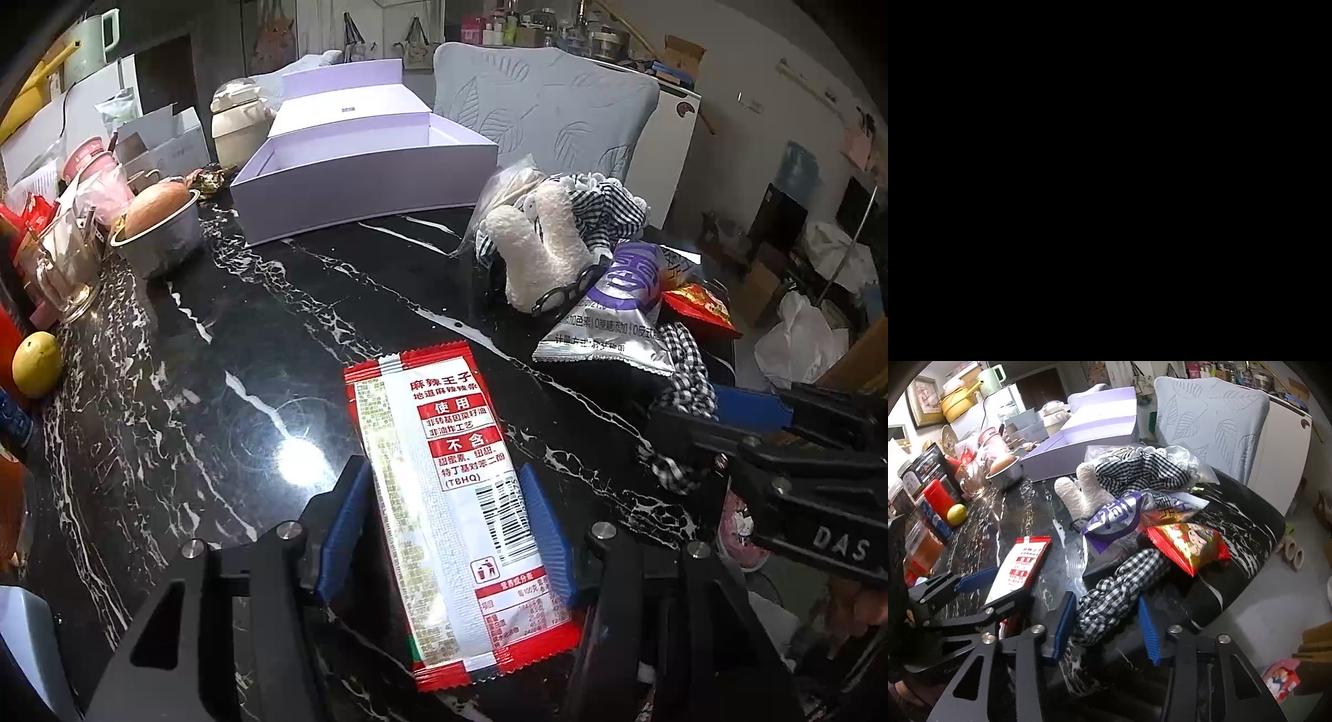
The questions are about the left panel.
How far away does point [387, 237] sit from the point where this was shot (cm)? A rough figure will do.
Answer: approximately 24 cm
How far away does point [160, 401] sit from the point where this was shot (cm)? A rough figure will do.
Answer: approximately 14 cm
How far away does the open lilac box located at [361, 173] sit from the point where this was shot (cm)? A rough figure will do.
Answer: approximately 22 cm
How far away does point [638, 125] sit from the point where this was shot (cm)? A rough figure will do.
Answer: approximately 38 cm
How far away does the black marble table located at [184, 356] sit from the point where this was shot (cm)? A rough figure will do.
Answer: approximately 16 cm
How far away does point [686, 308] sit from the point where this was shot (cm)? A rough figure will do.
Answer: approximately 15 cm
